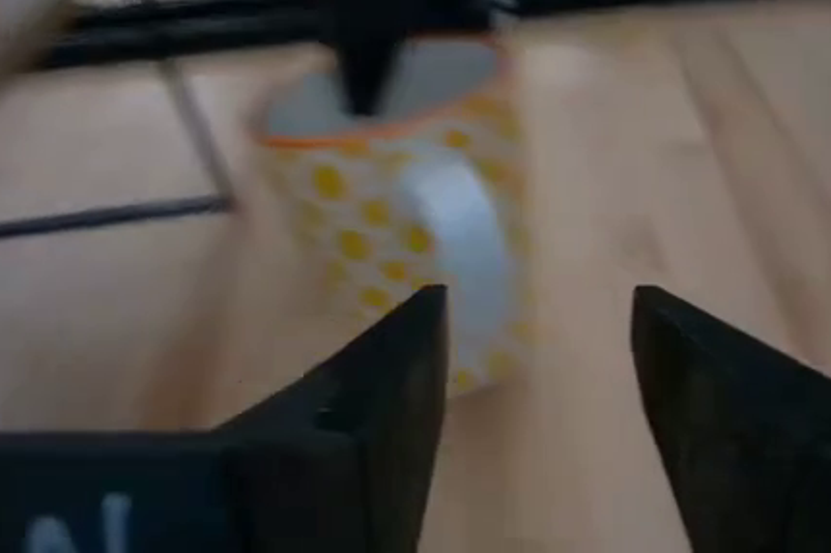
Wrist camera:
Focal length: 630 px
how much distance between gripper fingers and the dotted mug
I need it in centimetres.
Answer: 7.0
